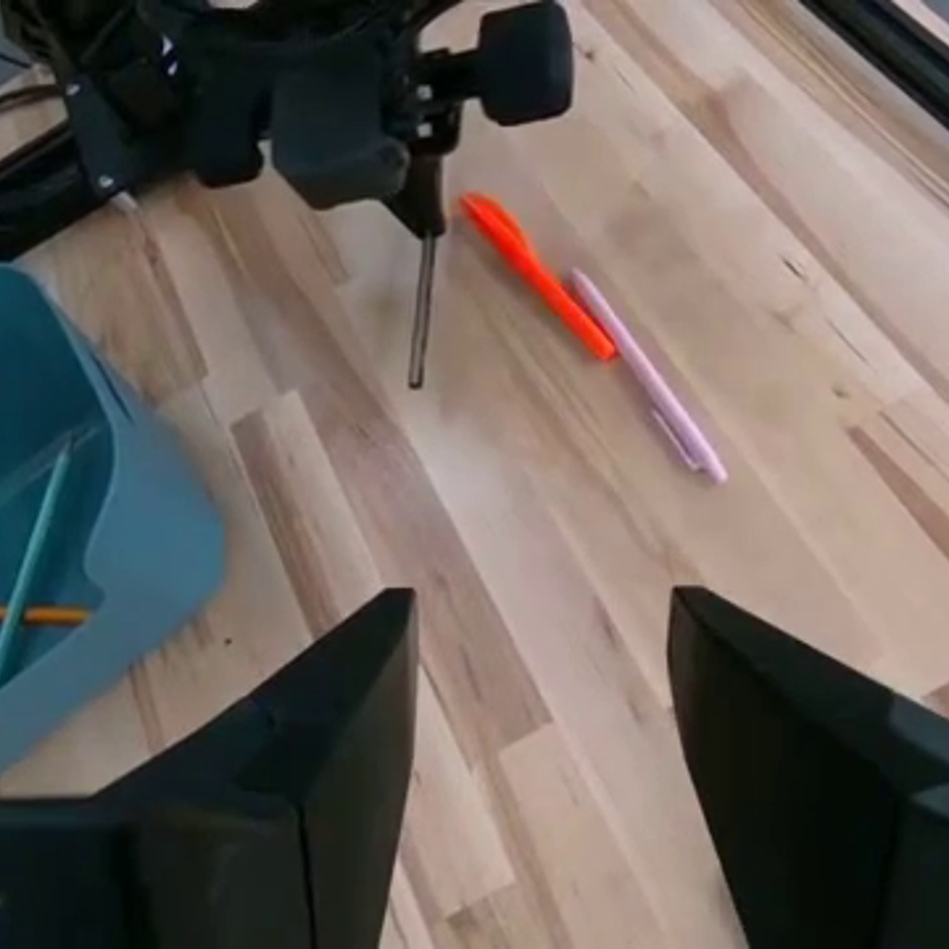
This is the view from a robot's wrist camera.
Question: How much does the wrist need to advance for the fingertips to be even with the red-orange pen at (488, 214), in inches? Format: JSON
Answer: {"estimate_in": 16}

